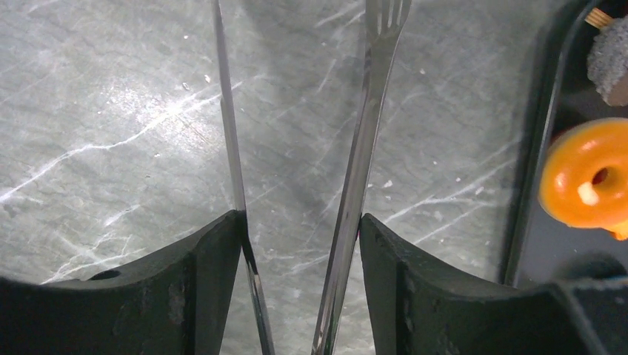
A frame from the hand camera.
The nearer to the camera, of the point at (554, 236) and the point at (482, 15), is the point at (482, 15).
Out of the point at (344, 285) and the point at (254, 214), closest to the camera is the point at (254, 214).
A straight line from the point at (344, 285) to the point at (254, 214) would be 9.0 cm long.
